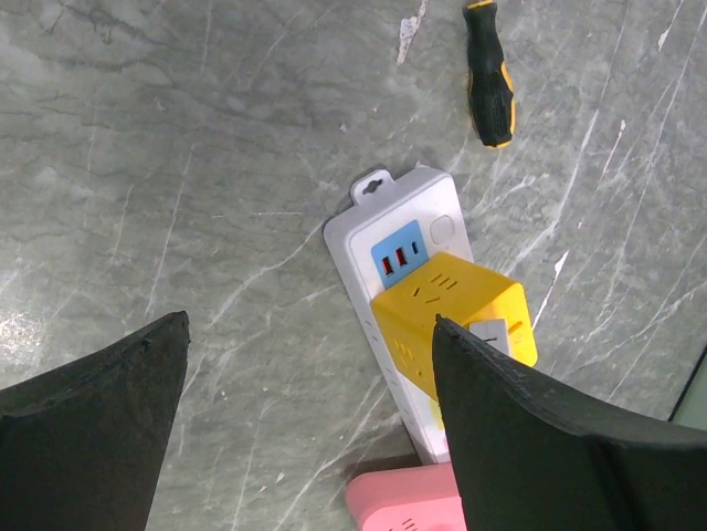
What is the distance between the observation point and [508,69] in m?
0.316

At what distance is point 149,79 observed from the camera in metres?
0.208

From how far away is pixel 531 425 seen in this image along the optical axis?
0.250 feet

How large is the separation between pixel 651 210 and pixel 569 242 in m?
0.117

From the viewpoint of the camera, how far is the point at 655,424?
7.5 centimetres

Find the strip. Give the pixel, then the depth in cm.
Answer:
[375,238], 26.2 cm

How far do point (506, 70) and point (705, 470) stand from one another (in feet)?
0.937

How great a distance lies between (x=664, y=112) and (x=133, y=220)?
1.437 feet

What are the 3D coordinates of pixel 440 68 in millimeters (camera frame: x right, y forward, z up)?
(51, 287, 118)

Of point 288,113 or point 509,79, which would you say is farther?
point 509,79

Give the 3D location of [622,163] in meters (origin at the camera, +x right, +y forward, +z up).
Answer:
(0.226, 0.412, 0.086)

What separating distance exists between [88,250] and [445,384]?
0.573 ft

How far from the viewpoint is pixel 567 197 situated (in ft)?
1.269

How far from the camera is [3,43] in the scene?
0.177 metres

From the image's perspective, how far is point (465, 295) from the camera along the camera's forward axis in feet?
0.808

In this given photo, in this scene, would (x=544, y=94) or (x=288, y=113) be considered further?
(x=544, y=94)

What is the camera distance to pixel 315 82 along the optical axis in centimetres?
24.9
